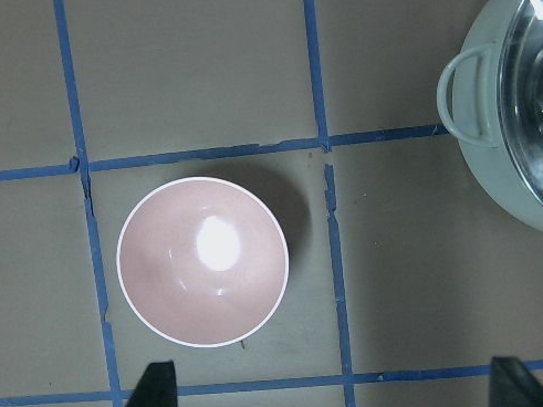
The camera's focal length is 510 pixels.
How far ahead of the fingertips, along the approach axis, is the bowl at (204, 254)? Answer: around 34.0 centimeters
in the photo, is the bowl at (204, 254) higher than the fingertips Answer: yes
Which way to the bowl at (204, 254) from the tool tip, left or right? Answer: left
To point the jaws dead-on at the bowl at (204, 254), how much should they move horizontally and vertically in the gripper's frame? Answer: left: 9.7 centimeters; down: 4.3 centimeters
